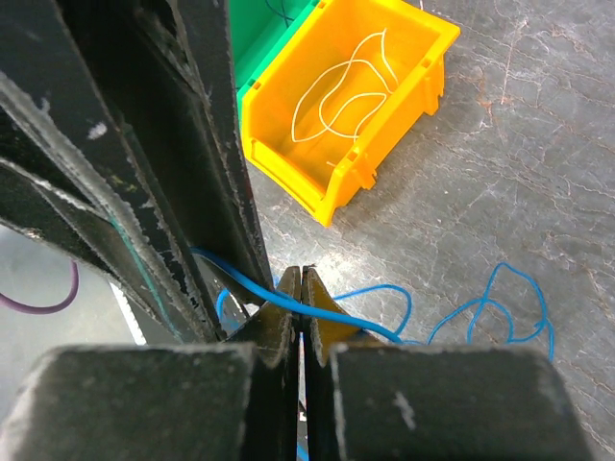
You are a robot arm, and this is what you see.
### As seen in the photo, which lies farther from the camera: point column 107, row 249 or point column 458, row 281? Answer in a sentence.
Depth comparison of point column 107, row 249 and point column 458, row 281: the farther is point column 458, row 281.

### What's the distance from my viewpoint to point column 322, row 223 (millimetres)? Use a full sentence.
The camera's distance to point column 322, row 223 comes out to 331 mm.

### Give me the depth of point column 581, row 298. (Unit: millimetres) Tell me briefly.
The camera depth at point column 581, row 298 is 279 mm.

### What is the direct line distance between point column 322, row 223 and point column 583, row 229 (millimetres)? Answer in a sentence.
The straight-line distance between point column 322, row 223 and point column 583, row 229 is 205 mm.

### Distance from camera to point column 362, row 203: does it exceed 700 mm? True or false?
false

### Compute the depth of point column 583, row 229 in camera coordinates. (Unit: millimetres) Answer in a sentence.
Point column 583, row 229 lies at roughly 287 mm from the camera.

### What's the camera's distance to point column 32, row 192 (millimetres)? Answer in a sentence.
The distance between the lens and point column 32, row 192 is 87 mm.

